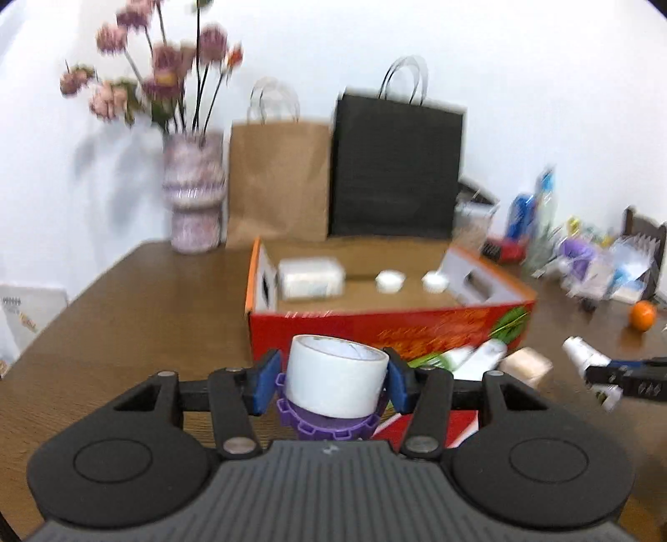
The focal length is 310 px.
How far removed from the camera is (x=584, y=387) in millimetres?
270

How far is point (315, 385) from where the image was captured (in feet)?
0.367

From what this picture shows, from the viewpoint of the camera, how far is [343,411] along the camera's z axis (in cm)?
11.0

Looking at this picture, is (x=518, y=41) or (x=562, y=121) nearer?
(x=518, y=41)

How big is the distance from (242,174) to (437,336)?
0.498 meters

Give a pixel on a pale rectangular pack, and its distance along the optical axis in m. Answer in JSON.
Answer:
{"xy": [311, 277], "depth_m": 0.427}

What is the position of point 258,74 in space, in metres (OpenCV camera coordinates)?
(-0.159, -0.440, 0.556)

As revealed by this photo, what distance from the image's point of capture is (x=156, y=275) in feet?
1.553

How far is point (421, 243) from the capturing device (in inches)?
20.33

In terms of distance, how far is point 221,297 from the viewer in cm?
42.7

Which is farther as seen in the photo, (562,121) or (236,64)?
(562,121)

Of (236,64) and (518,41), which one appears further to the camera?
(518,41)

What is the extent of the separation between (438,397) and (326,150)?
57.8 cm

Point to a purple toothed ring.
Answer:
(329, 423)

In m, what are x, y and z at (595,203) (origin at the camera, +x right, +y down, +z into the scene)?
(0.906, -0.255, 0.761)

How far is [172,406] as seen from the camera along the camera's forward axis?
76 millimetres

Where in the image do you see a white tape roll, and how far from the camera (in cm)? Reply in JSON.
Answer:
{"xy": [336, 382], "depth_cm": 11.0}

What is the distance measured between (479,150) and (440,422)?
781 mm

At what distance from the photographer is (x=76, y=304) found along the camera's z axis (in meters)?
0.356

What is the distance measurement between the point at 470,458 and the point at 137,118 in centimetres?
81.1
